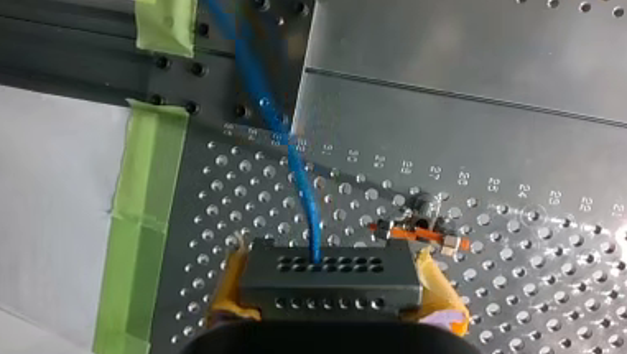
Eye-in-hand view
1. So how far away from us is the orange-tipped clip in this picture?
~19.7 cm
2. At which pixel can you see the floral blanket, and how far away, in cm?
floral blanket not visible
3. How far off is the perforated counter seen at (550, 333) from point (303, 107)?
~23.5 cm
